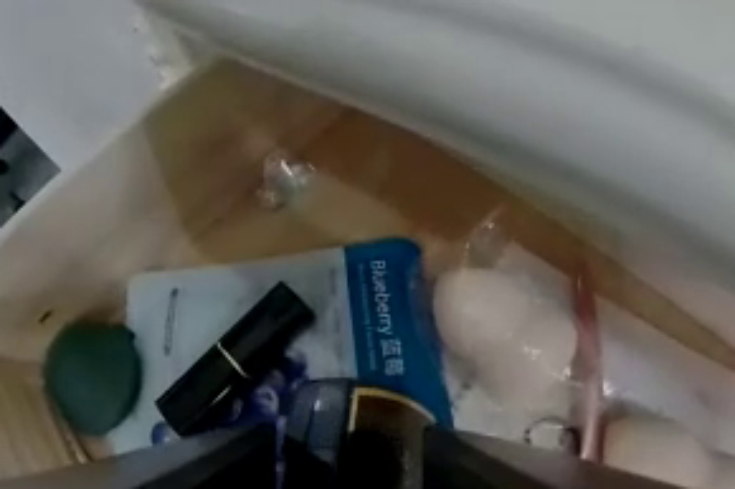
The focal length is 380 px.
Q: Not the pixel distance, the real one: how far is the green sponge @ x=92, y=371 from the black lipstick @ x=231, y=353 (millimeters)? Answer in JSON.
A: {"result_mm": 73}
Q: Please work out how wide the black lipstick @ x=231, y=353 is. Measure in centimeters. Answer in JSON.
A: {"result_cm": 2.4}
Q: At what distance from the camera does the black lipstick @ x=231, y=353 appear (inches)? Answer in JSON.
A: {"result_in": 5.7}
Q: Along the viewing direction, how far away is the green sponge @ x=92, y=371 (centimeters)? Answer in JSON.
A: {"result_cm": 15.2}
